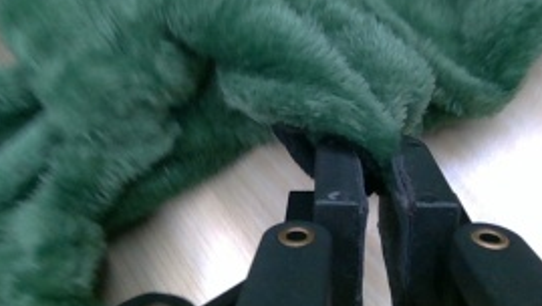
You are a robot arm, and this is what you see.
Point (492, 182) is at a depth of 12.6 cm.
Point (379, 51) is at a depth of 9.6 cm.
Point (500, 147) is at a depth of 12.9 cm.
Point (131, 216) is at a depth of 13.1 cm.
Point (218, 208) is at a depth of 12.9 cm.
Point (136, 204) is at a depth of 12.8 cm.
